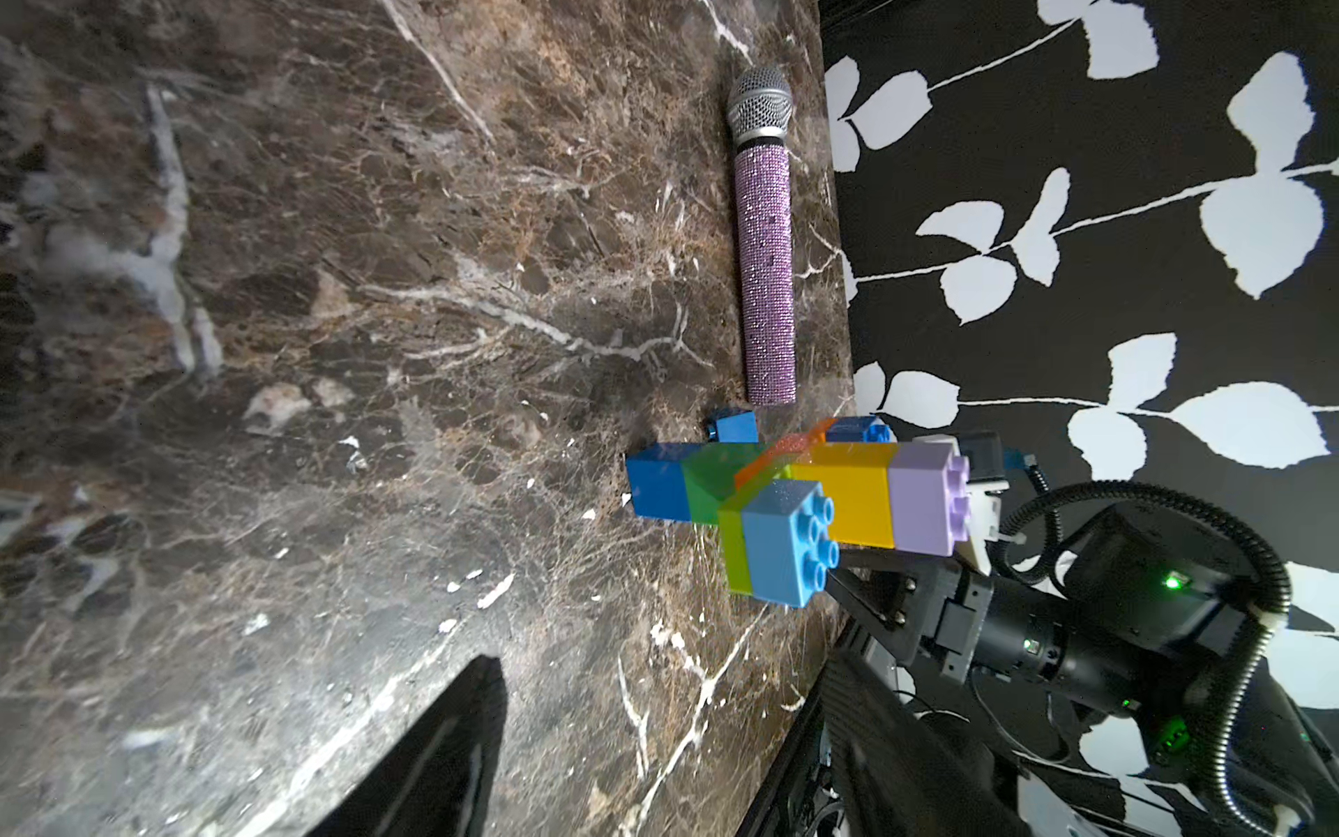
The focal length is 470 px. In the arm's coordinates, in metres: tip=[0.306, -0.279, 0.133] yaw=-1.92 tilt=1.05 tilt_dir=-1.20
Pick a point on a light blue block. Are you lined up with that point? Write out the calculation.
Light blue block: at (788, 515)
Spot straight below the gripper: (395, 589)
Error right in the picture ≈ 0.074 m
Error up in the picture ≈ 0.025 m
Picture right, in the arm's axes = (cos(yaw), sin(yaw)) = (cos(-1.92), sin(-1.92)) = (-0.342, -0.940)
Picture up, in the arm's axes = (-sin(yaw), cos(yaw)) = (0.940, -0.342)
Move = error right * picture right + error up * picture up = 0.074 * (-0.342, -0.940) + 0.025 * (0.940, -0.342) = (-0.002, -0.078) m
Goal = tip + move = (0.306, -0.279) + (-0.002, -0.078) = (0.304, -0.357) m
Length of the move = sqrt((-0.002)^2 + (-0.078)^2) = 0.078 m
Lined up (within 0.02 m)? 0.078 >= 0.02, so no
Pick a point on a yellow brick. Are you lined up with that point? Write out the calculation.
Yellow brick: at (848, 466)
Spot straight below the gripper: (395, 589)
Error right in the picture ≈ 0.117 m
Error up in the picture ≈ 0.041 m
Picture right, in the arm's axes = (cos(yaw), sin(yaw)) = (cos(-1.92), sin(-1.92)) = (-0.342, -0.940)
Picture up, in the arm's axes = (-sin(yaw), cos(yaw)) = (0.940, -0.342)
Move = error right * picture right + error up * picture up = 0.117 * (-0.342, -0.940) + 0.041 * (0.940, -0.342) = (-0.001, -0.124) m
Goal = tip + move = (0.306, -0.279) + (-0.001, -0.124) = (0.305, -0.403) m
Length of the move = sqrt((-0.001)^2 + (-0.124)^2) = 0.124 m
Lined up (within 0.02 m)? 0.124 >= 0.02, so no
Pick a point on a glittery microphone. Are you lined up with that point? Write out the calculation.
Glittery microphone: at (760, 97)
Spot straight below the gripper: (395, 589)
Error right in the picture ≈ 0.212 m
Error up in the picture ≈ 0.294 m
Picture right, in the arm's axes = (cos(yaw), sin(yaw)) = (cos(-1.92), sin(-1.92)) = (-0.342, -0.940)
Picture up, in the arm's axes = (-sin(yaw), cos(yaw)) = (0.940, -0.342)
Move = error right * picture right + error up * picture up = 0.212 * (-0.342, -0.940) + 0.294 * (0.940, -0.342) = (0.204, -0.300) m
Goal = tip + move = (0.306, -0.279) + (0.204, -0.300) = (0.510, -0.579) m
Length of the move = sqrt(0.204^2 + (-0.300)^2) = 0.363 m
Lined up (within 0.02 m)? 0.363 >= 0.02, so no
